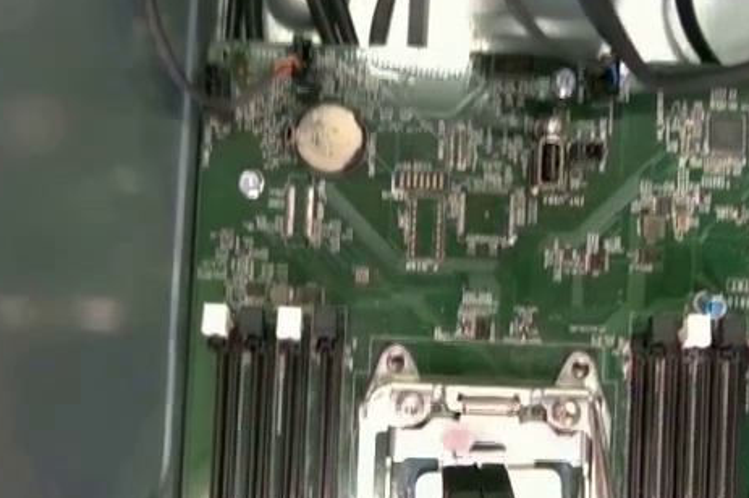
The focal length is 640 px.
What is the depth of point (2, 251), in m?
0.111
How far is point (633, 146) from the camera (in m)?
0.199
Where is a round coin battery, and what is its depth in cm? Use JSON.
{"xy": [327, 138], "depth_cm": 19.0}
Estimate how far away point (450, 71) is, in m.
0.198
